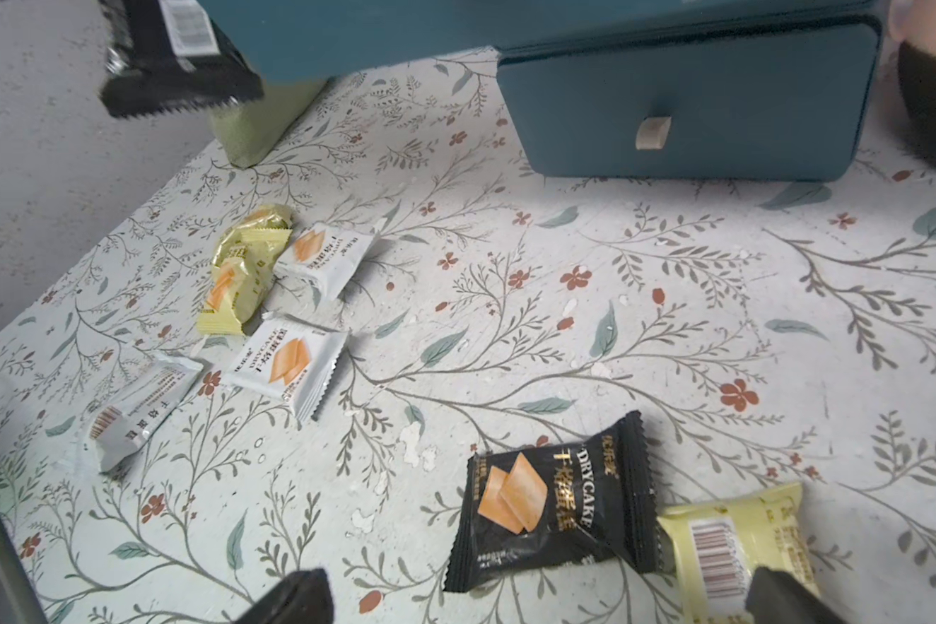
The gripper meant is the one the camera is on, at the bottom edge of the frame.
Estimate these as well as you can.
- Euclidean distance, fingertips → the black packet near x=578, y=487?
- The gap is 0.090 m.
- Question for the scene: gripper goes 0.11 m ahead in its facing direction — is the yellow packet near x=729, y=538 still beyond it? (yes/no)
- no
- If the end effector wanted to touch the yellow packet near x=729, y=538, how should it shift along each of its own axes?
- Move 0.063 m right, 0.041 m down and 0.051 m forward.
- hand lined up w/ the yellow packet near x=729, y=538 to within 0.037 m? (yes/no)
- no
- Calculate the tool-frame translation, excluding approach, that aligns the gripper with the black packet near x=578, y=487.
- The in-plane displacement from the gripper axis to the black packet near x=578, y=487 amounts to 0.015 m right and 0.045 m down.
